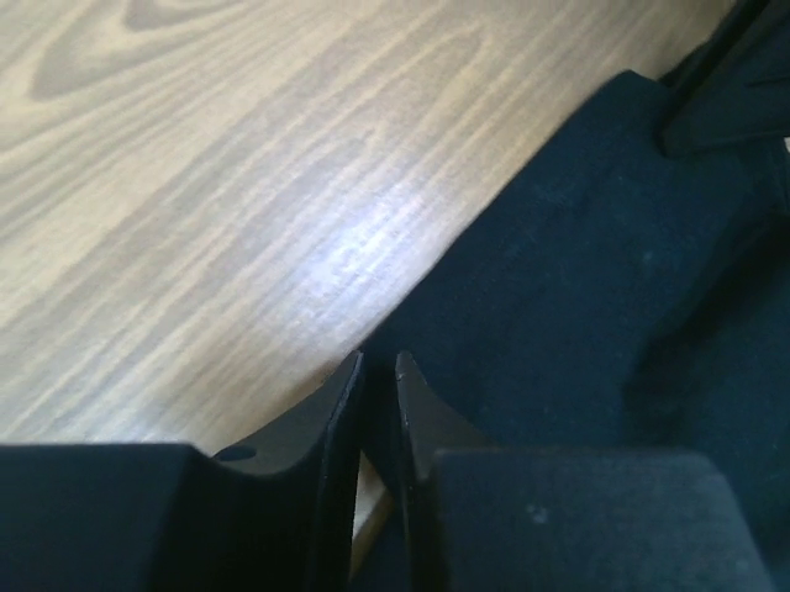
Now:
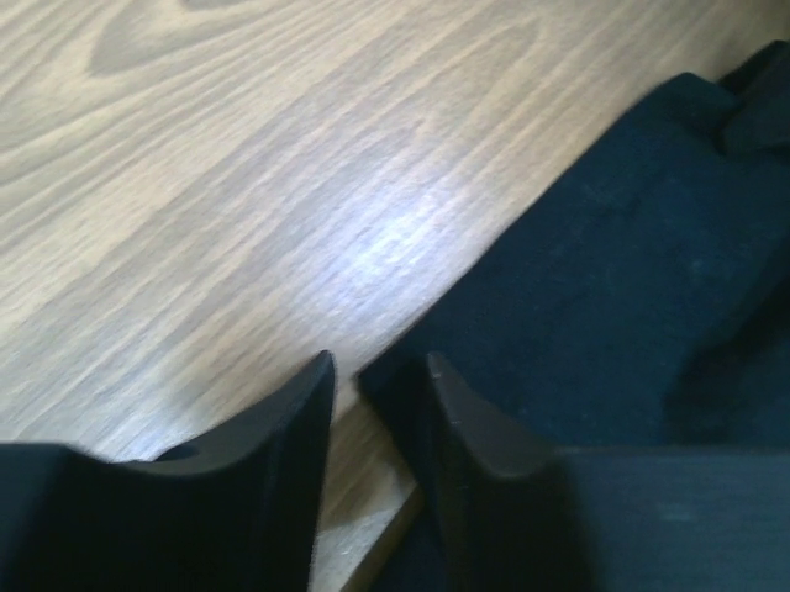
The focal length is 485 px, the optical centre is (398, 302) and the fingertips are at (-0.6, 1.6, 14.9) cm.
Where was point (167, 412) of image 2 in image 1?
[130, 431]
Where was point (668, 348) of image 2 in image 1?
[624, 339]
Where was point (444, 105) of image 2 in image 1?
[394, 114]
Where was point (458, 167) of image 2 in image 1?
[411, 174]
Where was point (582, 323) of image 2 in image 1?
[539, 320]
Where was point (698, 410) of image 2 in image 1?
[654, 396]
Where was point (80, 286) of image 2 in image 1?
[33, 311]
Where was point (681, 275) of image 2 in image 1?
[633, 268]
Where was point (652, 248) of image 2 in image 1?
[603, 243]
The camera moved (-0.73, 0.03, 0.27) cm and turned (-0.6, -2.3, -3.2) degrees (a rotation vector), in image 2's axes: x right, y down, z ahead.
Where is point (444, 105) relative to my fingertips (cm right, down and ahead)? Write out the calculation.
In image 1: (394, 114)
Lens distortion: small
Without the rotation = (394, 114) rotated by (0.6, 2.3, 3.2) degrees = (424, 109)
Disparity in x = 424 - 444 = -20 px
Pixels from centre = 424 - 398 = 26 px
Depth = (focal length × move right - pixels from centre × move ahead) / disparity = (485 × (-0.73) - 26 × 0.27) / (-20) = (-354.05 - 7.02) / (-20) = -361.07 / (-20) = 18.1 cm
Right of the camera = (x - centre x) × depth / focal length = (444 - 398) × 18.1 / 485 = 1.7 cm
Down from the camera = (y - centre y) × depth / focal length = (105 - 302) × 18.1 / 485 = -7.4 cm
From the fingertips = (right, down, depth) - fingertips = (1.7, -7.4, 18.1) - (-0.6, 1.6, 14.9) = (2.3, -9.0, 3.2) cm
Is that point where the fingertips would close? no
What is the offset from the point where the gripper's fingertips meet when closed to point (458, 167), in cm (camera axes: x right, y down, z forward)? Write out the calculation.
In image 1: (411, 174)
Lens distortion: small
Without the rotation = (411, 174) rotated by (0.6, 2.3, 3.2) degrees = (438, 170)
Disparity in x = 438 - 458 = -20 px
Pixels from centre = 438 - 398 = 40 px
Depth = (focal length × move right - pixels from centre × move ahead) / disparity = (485 × (-0.73) - 40 × 0.27) / (-20) = (-354.05 - 10.8) / (-20) = -364.85 / (-20) = 18.2 cm
Right of the camera = (x - centre x) × depth / focal length = (458 - 398) × 18.2 / 485 = 2.3 cm
Down from the camera = (y - centre y) × depth / focal length = (167 - 302) × 18.2 / 485 = -5.1 cm
From the fingertips = (right, down, depth) - fingertips = (2.3, -5.1, 18.2) - (-0.6, 1.6, 14.9) = (2.9, -6.7, 3.3) cm
Is that point where the fingertips would close? no
